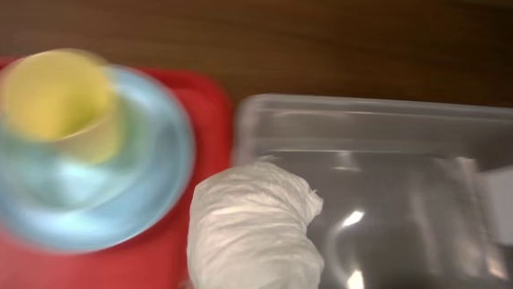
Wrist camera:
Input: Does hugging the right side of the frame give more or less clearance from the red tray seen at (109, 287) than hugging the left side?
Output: More.
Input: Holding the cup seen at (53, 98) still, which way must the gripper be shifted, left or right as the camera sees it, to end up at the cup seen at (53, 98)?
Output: Left.
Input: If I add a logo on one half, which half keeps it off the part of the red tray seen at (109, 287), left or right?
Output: Right.
